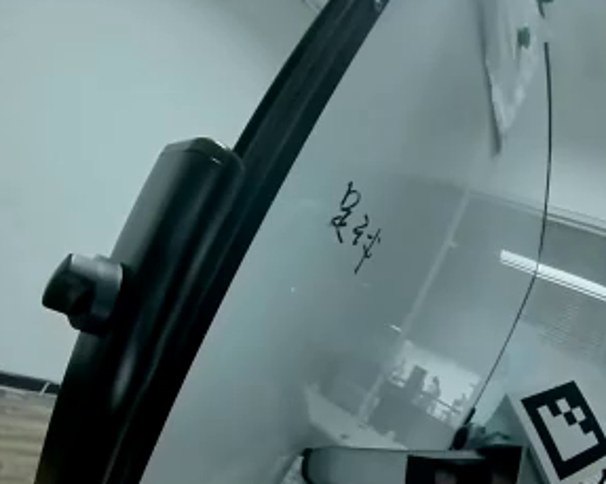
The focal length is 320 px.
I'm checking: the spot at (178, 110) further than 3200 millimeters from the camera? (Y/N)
N.
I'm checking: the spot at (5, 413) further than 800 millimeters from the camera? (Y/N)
Y.
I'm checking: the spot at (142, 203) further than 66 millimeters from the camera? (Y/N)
Y.
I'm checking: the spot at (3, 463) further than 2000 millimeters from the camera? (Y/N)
N.
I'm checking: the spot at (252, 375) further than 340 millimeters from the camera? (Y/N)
N.
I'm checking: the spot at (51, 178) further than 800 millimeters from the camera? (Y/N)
Y.
